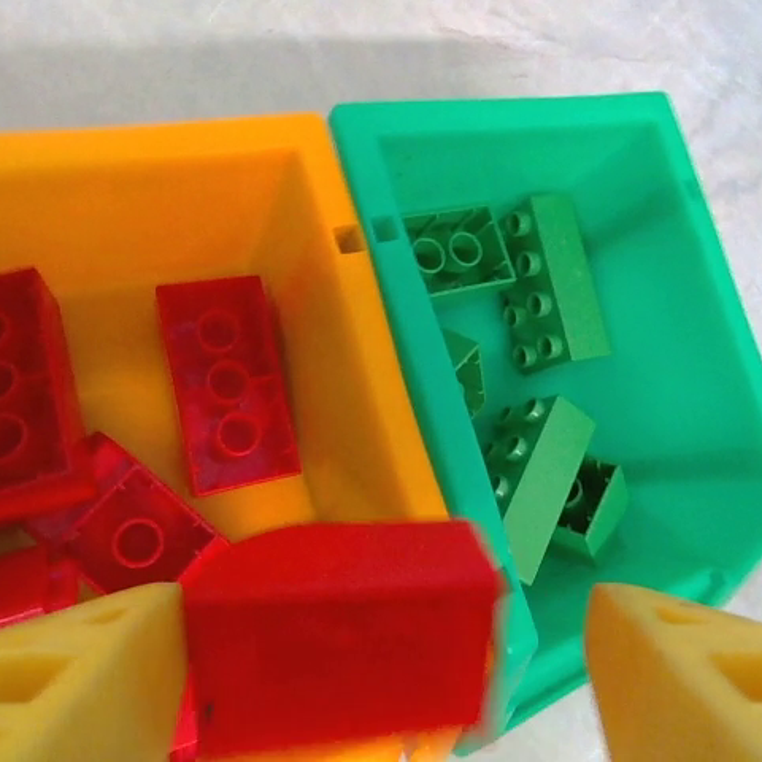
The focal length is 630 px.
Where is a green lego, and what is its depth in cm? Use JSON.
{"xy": [553, 316], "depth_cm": 22.8}
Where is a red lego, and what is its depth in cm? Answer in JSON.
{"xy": [218, 324], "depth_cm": 19.1}
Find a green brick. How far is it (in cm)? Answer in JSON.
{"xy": [599, 499], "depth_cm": 22.1}
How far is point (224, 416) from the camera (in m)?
0.184
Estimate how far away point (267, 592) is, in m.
0.087
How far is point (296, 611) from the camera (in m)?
0.087
